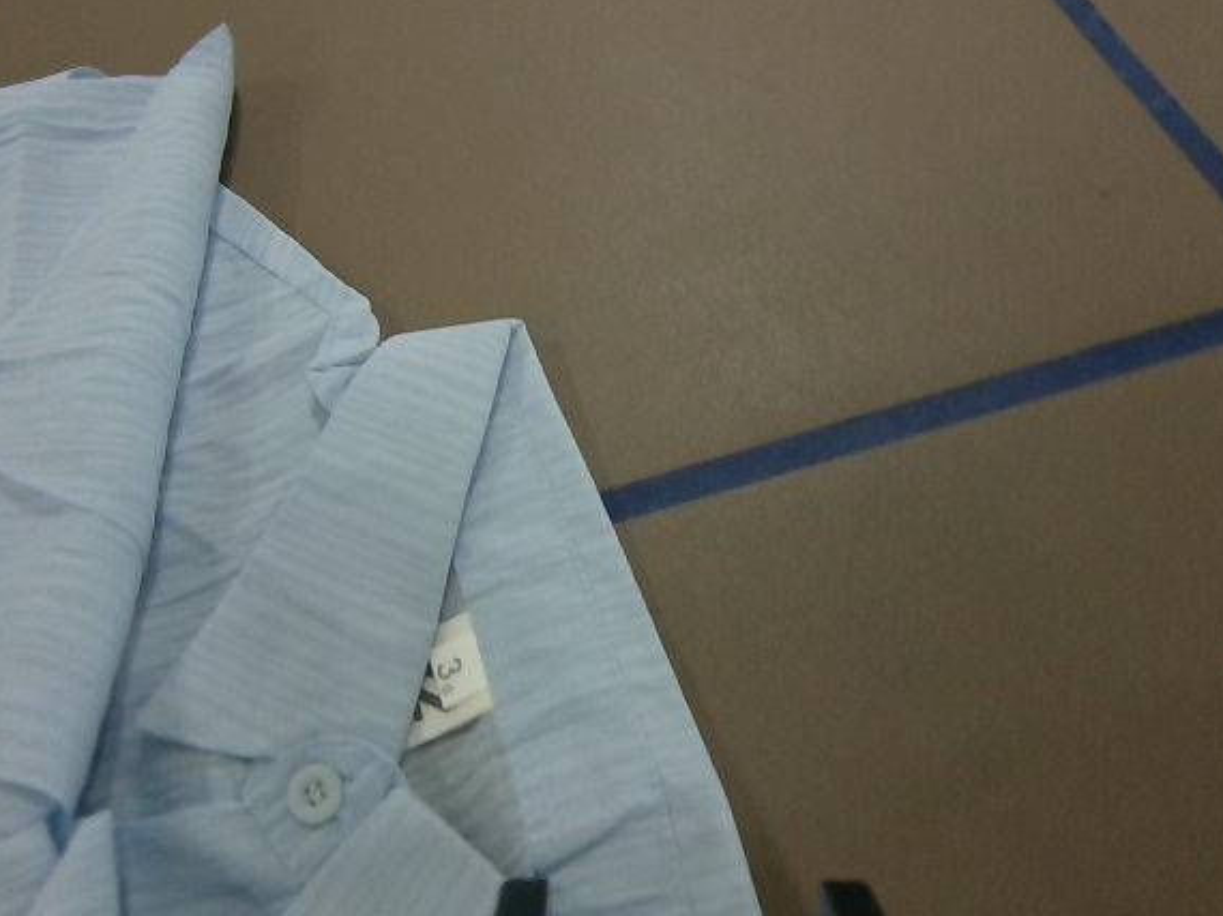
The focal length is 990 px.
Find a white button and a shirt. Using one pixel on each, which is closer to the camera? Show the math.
White button: pixel (318, 788), depth: about 22.2 cm
Shirt: pixel (207, 507), depth: about 27.1 cm
Comparison: 22.2 < 27.1
Closer to the camera: white button
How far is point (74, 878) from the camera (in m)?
0.201
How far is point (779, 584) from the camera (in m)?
0.238
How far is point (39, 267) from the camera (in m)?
0.329
